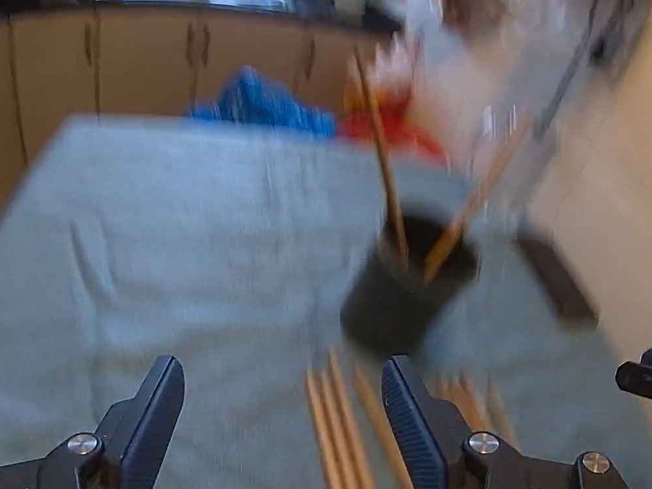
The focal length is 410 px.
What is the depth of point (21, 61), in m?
1.130
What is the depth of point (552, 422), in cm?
29.2
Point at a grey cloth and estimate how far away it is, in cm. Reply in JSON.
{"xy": [212, 246], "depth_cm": 37.6}
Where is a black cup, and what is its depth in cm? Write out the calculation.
Position in the image: (387, 312)
Endpoints: (368, 257), (439, 313)
Span in the image = √((439 − 368)² + (313 − 257)²) = 90 px
True span ≈ 6.4 cm
Distance from the camera = focal length × true span / span in the image = 410 × 6.4 / 90 = 29.2 cm
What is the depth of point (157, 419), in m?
0.090
